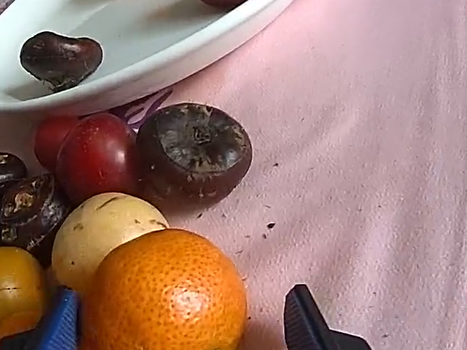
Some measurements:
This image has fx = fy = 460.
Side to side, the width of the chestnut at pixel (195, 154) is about 1.6 in.
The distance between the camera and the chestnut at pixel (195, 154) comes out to 6.3 in.
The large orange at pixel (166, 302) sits 4.2 in from the camera.
